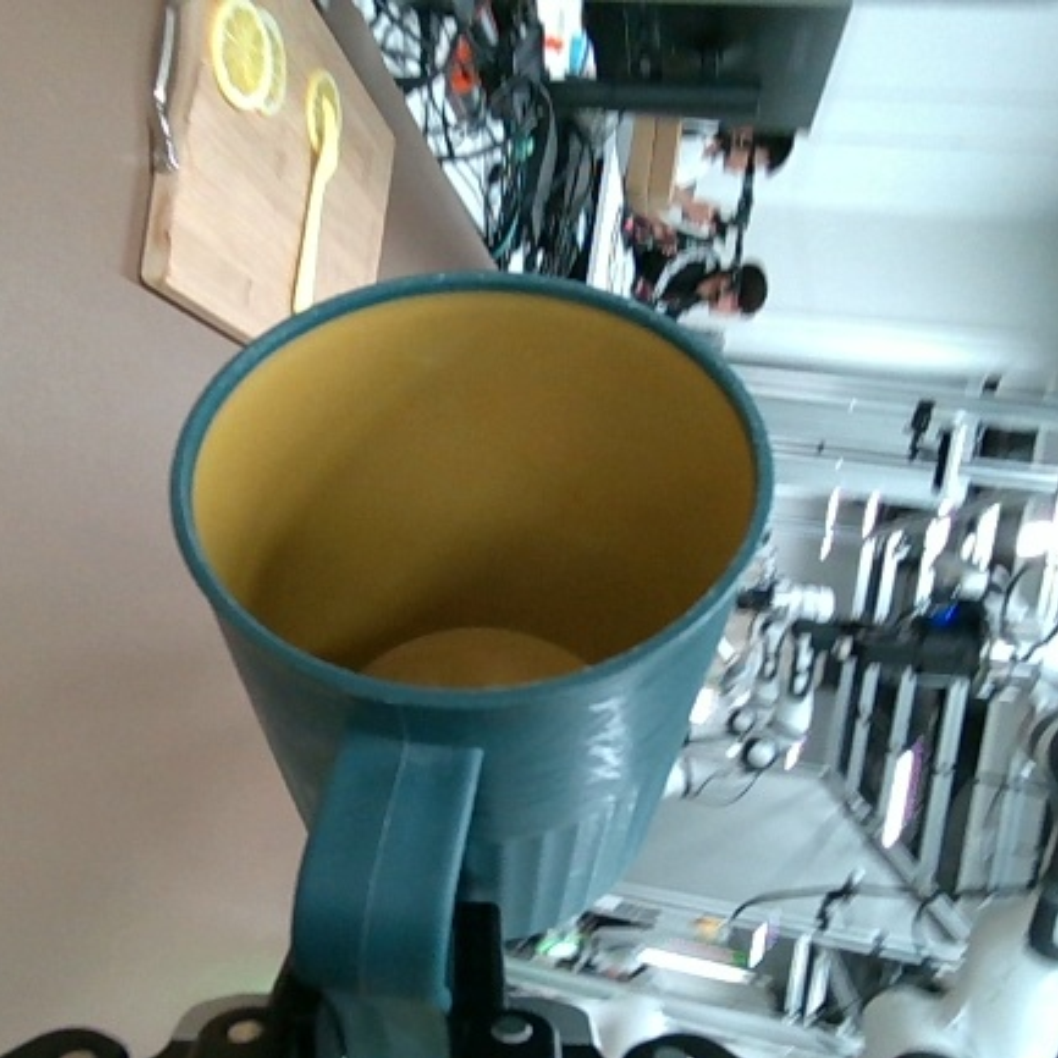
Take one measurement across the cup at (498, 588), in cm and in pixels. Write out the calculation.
Real size ≈ 10.5 cm
Edges: (415, 279), (584, 906)
Size in pixels = √((584 − 415)² + (906 − 279)²) = 649 px
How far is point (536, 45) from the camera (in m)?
1.232
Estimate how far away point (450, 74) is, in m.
0.970
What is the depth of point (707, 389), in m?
0.142
